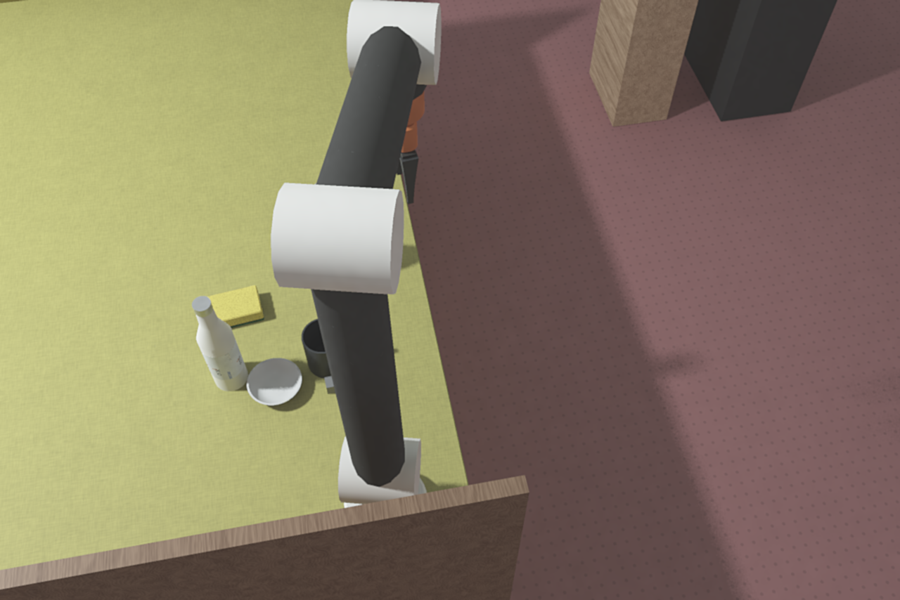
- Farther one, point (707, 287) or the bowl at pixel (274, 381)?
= point (707, 287)
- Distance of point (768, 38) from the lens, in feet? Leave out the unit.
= 8.7
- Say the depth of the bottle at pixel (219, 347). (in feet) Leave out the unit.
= 4.7
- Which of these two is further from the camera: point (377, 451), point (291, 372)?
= point (291, 372)
